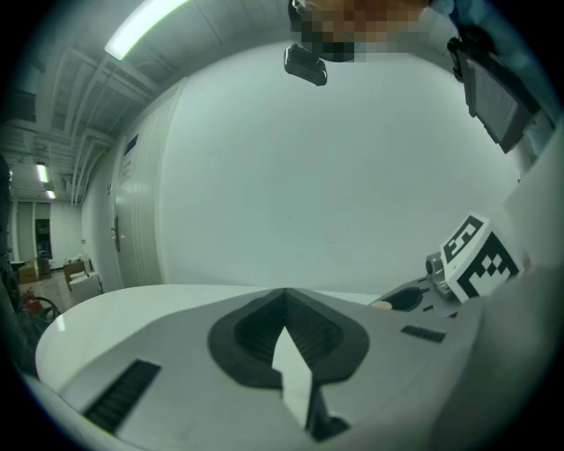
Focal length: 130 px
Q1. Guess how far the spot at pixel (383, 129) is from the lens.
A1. 327 mm

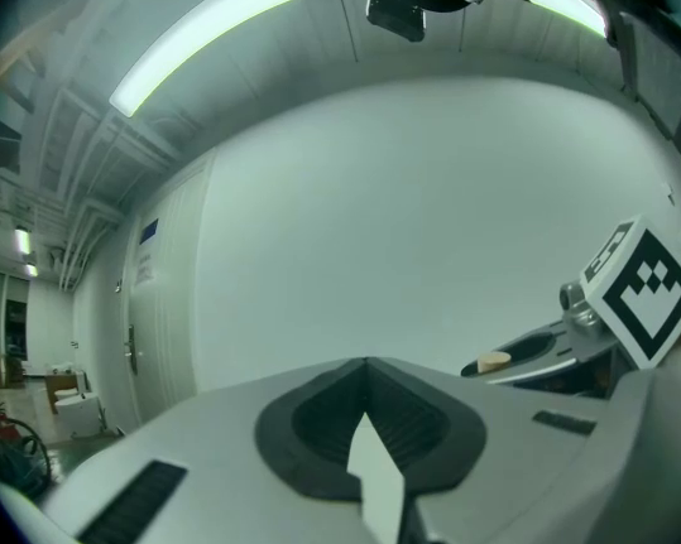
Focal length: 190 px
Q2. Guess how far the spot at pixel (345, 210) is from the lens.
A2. 502 mm

